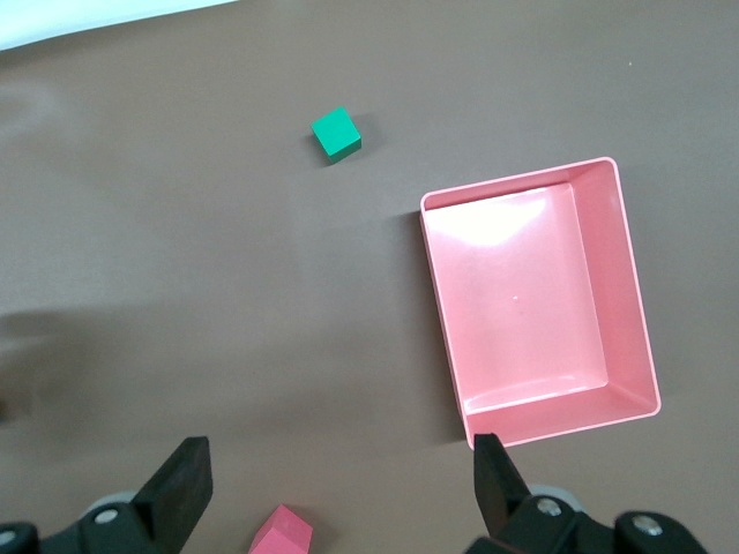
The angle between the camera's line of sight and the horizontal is 89°.
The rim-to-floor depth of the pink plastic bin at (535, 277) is 9 cm.
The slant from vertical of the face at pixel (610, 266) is 6°.
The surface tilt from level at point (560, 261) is 0°.
